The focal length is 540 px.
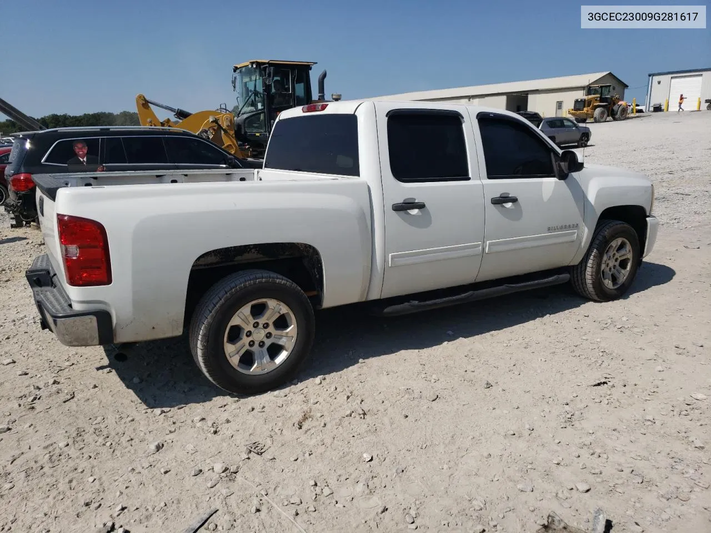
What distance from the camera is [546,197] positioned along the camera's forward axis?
473cm

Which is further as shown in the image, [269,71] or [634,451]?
[269,71]

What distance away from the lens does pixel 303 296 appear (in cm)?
371

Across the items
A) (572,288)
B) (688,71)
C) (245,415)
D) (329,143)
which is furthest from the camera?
(688,71)

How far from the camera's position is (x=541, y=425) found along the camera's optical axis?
3268 mm

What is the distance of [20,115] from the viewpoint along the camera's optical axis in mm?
15555

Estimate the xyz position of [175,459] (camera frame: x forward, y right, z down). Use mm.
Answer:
(2975, -991, 1067)

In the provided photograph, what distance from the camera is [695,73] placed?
170 ft

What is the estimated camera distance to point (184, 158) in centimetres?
898

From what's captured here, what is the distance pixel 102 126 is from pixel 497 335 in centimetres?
769

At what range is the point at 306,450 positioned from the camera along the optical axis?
3062 mm

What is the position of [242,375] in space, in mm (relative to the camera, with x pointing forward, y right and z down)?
(3566, -747, 722)

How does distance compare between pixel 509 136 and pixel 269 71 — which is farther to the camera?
pixel 269 71

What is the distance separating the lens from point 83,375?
12.9ft

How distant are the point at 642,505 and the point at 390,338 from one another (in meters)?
2.39

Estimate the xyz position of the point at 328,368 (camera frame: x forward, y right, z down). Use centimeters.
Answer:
(407, -21, 77)

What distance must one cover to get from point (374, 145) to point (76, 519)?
2896 mm

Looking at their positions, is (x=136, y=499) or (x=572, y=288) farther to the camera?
(x=572, y=288)

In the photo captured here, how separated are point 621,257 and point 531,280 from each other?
1186 mm

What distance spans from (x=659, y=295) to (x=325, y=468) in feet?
14.3

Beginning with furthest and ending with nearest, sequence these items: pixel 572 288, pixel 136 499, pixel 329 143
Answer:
1. pixel 572 288
2. pixel 329 143
3. pixel 136 499

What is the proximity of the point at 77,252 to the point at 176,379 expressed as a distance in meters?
1.31

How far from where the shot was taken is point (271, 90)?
1472cm
